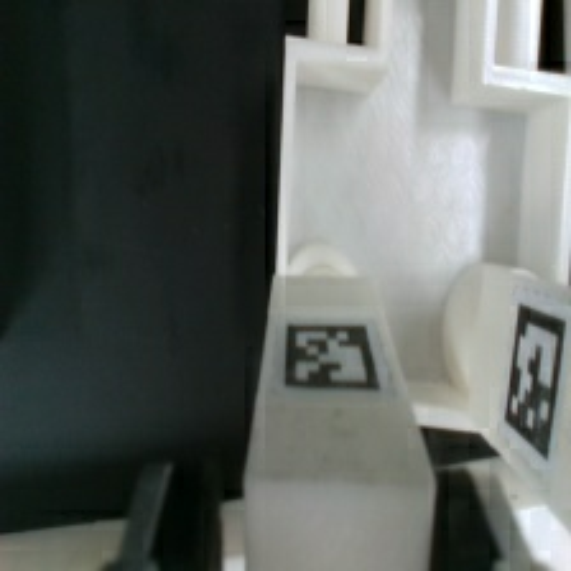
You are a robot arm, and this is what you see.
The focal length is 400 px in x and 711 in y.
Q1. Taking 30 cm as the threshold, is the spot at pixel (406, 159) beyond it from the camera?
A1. nope

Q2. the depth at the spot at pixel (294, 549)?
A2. 6.2 cm

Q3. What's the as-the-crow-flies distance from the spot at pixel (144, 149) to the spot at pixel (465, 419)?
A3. 13.1 cm

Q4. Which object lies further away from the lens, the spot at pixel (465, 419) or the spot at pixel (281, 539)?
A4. the spot at pixel (465, 419)

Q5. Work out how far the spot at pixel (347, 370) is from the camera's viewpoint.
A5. 8.2 cm

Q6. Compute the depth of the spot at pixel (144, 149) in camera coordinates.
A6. 16.1 cm

